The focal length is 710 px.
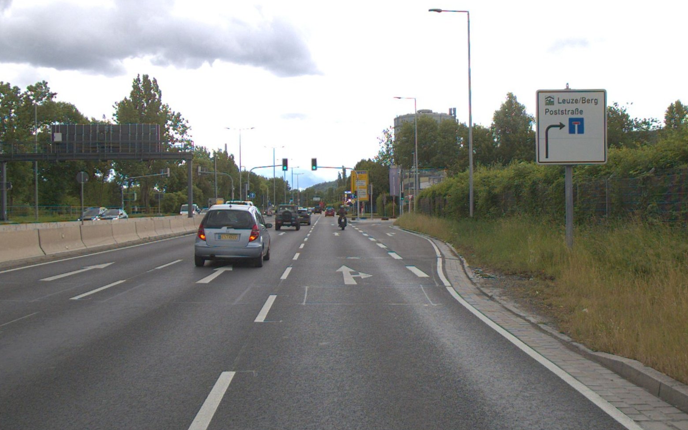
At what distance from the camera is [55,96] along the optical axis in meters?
77.8

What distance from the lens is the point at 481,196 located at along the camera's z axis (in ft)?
123

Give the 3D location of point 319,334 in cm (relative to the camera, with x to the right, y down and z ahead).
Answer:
(-30, 140, 880)

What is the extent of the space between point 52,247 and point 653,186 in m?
16.8

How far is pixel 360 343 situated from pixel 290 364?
1.28m

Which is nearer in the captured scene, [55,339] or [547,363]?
[547,363]

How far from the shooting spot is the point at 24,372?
6.68 meters

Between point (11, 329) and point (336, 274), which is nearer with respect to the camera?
point (11, 329)

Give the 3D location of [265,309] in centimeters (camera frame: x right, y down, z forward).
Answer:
(-119, 138, 1094)

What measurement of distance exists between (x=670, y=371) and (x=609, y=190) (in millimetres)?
14998

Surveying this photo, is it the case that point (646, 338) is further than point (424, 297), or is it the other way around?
point (424, 297)

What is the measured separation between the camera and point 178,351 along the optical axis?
7764 mm

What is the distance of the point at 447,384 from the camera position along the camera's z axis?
20.5 feet

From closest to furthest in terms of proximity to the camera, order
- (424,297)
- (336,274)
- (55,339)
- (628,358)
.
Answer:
1. (628,358)
2. (55,339)
3. (424,297)
4. (336,274)

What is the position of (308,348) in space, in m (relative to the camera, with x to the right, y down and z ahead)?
(-0.39, 1.41, 7.91)

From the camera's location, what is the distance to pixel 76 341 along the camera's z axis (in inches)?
322

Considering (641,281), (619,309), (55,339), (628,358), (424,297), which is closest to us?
(628,358)

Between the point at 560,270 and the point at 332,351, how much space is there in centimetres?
923

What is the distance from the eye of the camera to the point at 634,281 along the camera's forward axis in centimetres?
1157

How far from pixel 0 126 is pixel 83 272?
212 ft

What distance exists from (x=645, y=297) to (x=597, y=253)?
460cm

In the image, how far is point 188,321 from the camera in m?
9.84

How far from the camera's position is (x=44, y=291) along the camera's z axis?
42.3ft
